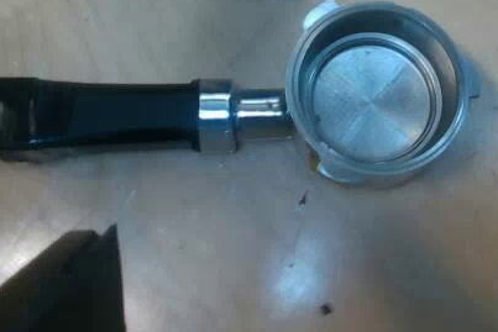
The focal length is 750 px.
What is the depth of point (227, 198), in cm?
27.6
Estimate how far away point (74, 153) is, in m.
0.269
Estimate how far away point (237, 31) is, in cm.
29.1
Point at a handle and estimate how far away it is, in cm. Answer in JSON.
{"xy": [36, 117], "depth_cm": 25.5}
